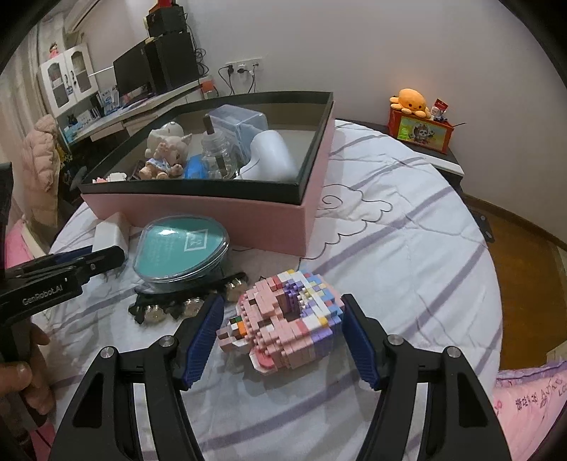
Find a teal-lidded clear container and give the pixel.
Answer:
(181, 248)

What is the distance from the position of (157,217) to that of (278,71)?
125.8cm

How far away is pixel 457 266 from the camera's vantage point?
12.9 cm

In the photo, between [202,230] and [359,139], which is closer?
[202,230]

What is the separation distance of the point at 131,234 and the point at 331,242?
19.2cm

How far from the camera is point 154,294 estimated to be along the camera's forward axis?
0.124 metres

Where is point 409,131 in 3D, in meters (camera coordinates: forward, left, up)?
(0.866, -0.614, 0.496)

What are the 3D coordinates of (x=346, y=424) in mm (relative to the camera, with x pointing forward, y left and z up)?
(75, -33, -98)

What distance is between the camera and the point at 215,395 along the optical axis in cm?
9.2

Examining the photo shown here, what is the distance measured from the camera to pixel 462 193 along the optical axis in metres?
0.813

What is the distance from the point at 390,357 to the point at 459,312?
0.092 m

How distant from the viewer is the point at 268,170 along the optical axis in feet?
0.478

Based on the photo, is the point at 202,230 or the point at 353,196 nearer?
the point at 202,230

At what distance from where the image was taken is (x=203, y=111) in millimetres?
320

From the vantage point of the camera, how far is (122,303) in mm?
134

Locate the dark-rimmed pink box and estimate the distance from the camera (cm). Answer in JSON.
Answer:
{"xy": [212, 213], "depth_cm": 14.2}

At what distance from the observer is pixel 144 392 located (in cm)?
8.8

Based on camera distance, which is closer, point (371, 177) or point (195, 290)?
point (195, 290)

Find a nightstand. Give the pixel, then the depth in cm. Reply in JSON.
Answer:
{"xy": [450, 156], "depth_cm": 83.6}

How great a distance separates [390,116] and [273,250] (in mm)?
1154
